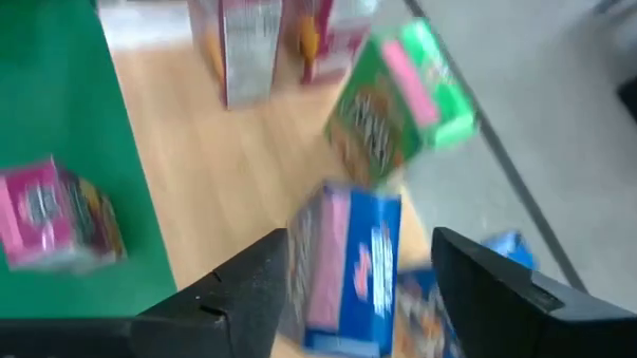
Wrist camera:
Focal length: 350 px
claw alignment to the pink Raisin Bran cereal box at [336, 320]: left 11 mm; down 44 mm
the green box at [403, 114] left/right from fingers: right 26 mm
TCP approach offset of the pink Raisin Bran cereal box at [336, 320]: 17 mm
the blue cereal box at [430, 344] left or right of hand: right
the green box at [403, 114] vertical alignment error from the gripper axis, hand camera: up 27 mm
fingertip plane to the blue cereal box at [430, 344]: 74 mm
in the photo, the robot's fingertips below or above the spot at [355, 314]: above
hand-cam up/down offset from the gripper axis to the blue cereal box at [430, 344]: down 113 mm
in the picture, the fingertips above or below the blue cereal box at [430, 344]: above
